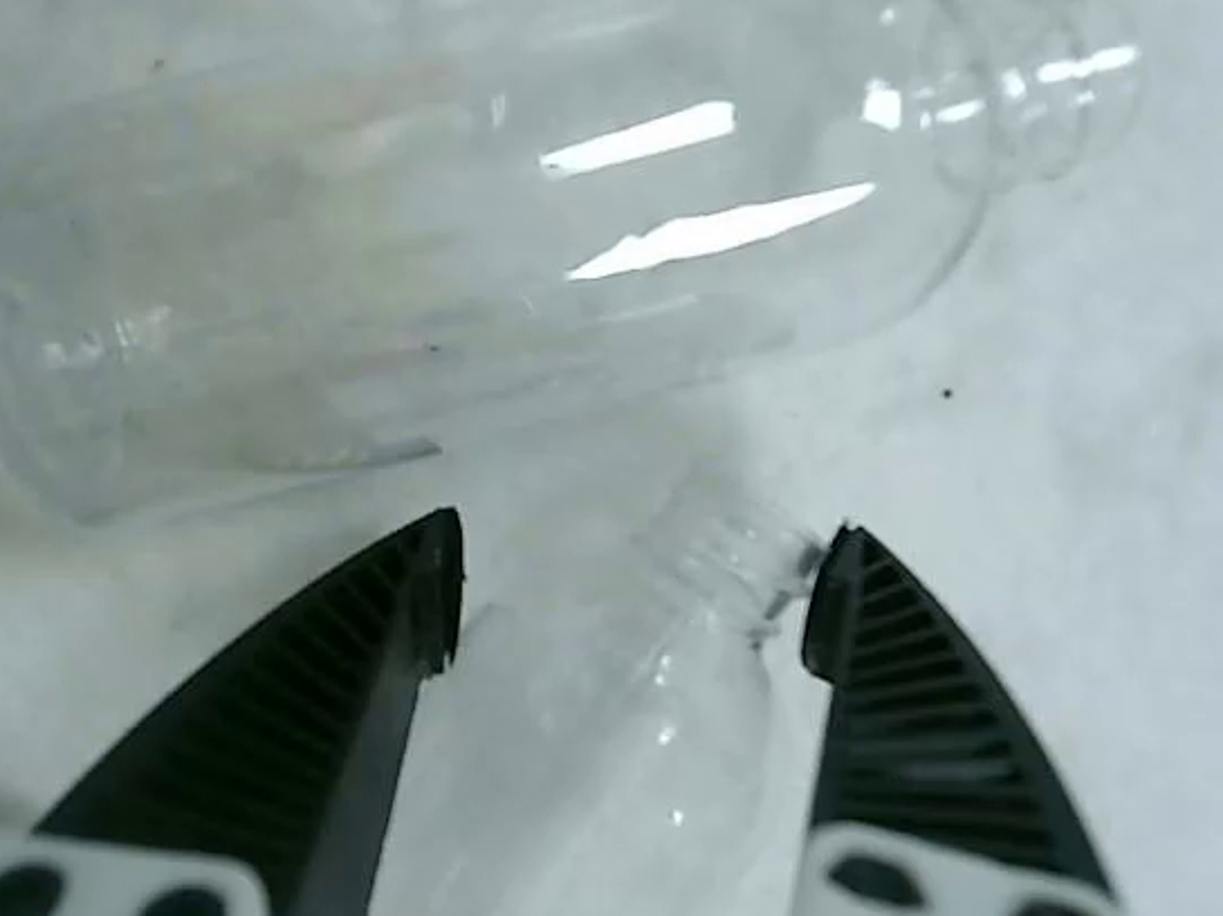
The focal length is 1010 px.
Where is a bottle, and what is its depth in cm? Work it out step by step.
Location: (696, 160)
Edges: (496, 4), (605, 400)
Span in the image = √((605 − 496)² + (400 − 4)²) = 411 px
Actual span ≈ 5.4 cm
Depth = focal length × actual span / span in the image = 1010 × 5.4 / 411 = 13.3 cm
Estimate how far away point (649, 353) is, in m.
0.14
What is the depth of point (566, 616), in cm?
14.2
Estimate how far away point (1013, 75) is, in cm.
13.6
